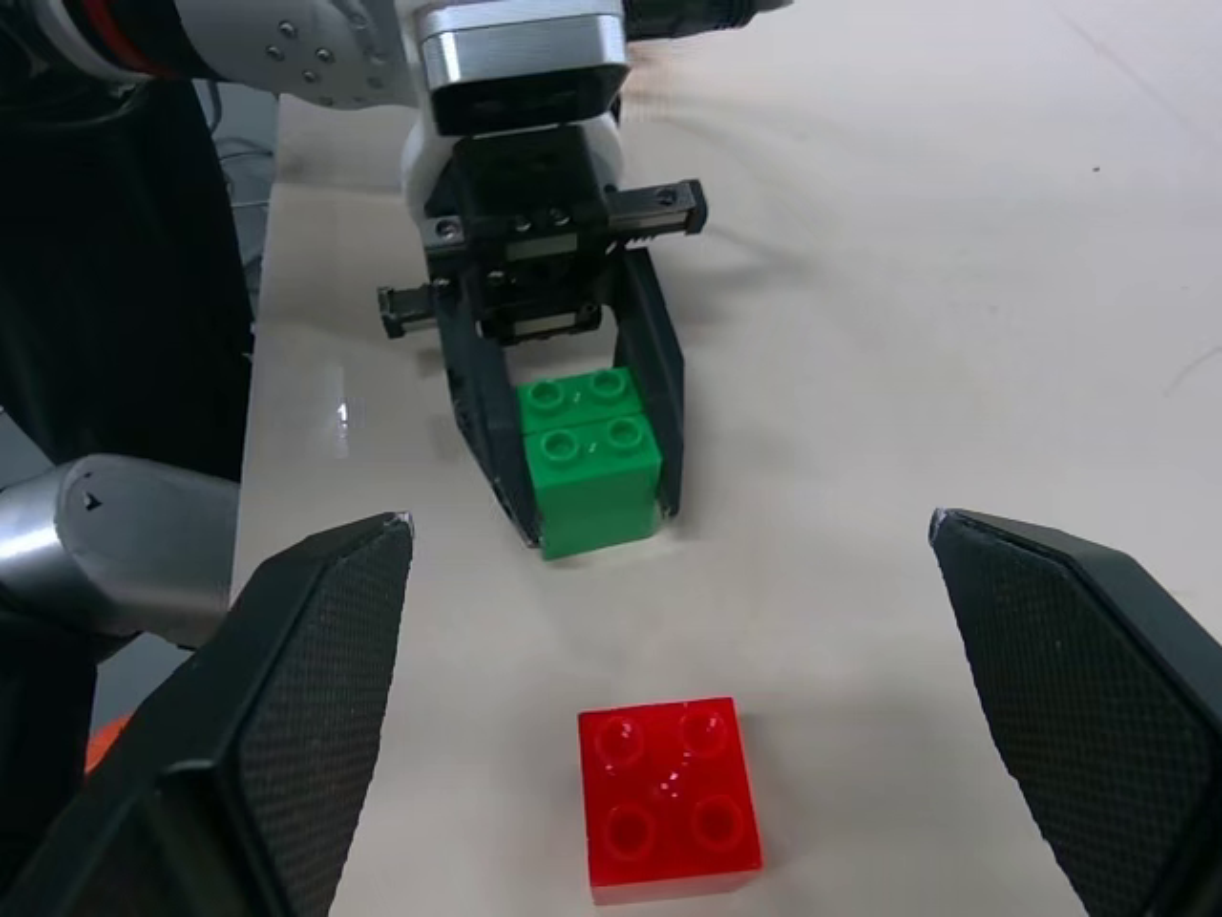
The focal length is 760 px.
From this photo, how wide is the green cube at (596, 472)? 0.029 m
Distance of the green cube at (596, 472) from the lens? 0.175 m
